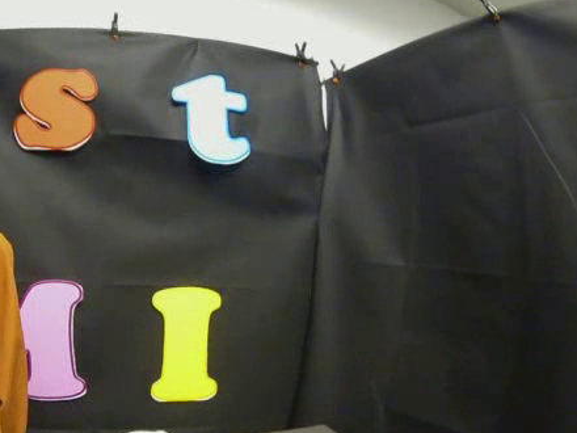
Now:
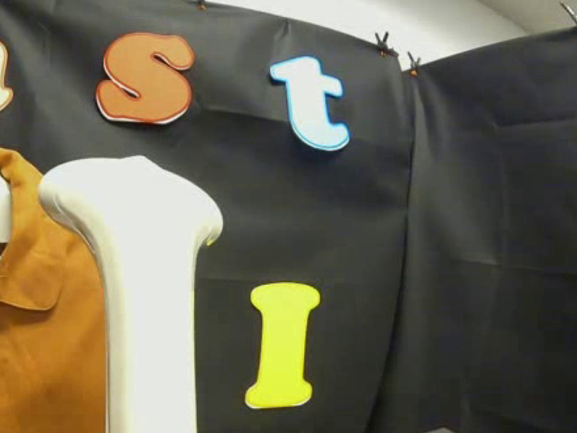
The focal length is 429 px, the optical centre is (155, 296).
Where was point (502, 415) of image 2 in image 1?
[413, 412]
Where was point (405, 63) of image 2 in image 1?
[326, 71]
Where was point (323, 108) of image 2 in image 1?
[224, 124]
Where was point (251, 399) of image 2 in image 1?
[156, 393]
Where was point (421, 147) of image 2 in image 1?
[336, 153]
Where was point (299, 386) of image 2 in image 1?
[204, 382]
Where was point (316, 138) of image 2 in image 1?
[214, 153]
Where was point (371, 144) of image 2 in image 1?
[275, 155]
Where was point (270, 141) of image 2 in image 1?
[172, 158]
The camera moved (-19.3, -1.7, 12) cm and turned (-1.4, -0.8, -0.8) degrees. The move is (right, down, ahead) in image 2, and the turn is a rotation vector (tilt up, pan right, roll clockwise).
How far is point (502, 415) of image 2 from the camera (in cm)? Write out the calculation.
Match in image 1: (413, 412)
Lens distortion: too large to triangulate
Depth ≈ 69.7 cm
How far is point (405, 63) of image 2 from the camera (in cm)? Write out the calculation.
Match in image 1: (326, 71)
Lens distortion: too large to triangulate
Depth ≈ 91.0 cm
